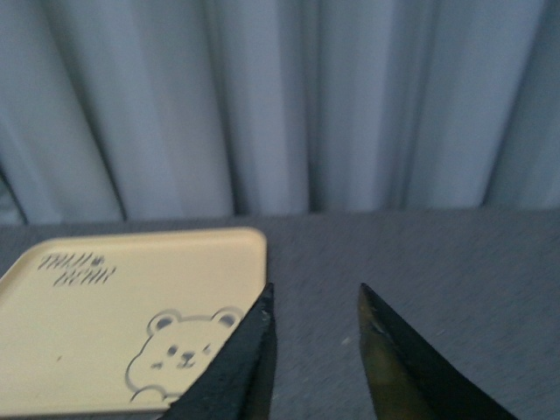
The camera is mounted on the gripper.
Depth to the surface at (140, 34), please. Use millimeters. roughly 363 mm
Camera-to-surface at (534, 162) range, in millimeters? roughly 472 mm
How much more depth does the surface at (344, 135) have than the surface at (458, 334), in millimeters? roughly 114 mm
